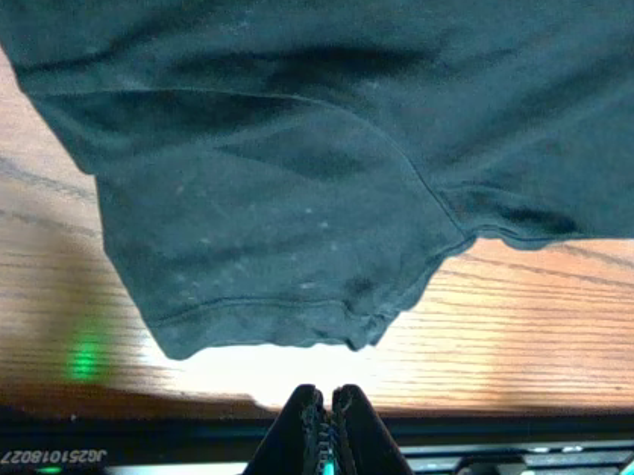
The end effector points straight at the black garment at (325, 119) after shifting 2 mm to the left and 31 mm up.
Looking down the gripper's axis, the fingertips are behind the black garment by 109 mm.
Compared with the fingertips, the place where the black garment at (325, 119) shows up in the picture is higher.
